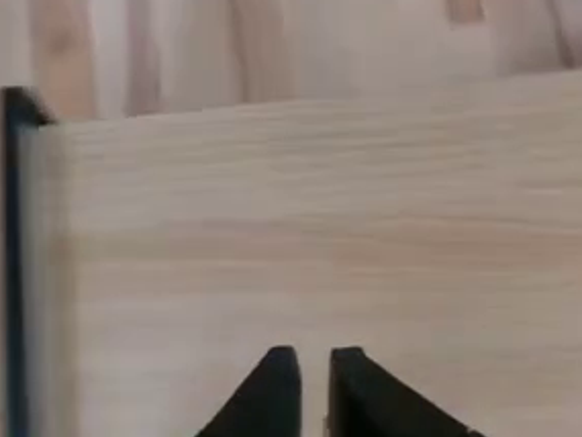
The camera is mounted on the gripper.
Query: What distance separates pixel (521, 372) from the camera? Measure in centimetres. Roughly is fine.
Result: Roughly 25 cm from the viewpoint.
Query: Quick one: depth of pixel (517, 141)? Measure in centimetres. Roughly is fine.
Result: 28 cm or so.
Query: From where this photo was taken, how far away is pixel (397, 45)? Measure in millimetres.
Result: Roughly 452 mm from the viewpoint.
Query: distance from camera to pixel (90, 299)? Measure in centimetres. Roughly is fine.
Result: Looks like 26 cm.
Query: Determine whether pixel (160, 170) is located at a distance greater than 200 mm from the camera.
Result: Yes.
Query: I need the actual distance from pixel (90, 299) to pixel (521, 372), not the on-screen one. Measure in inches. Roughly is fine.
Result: Best guess: 7 in.
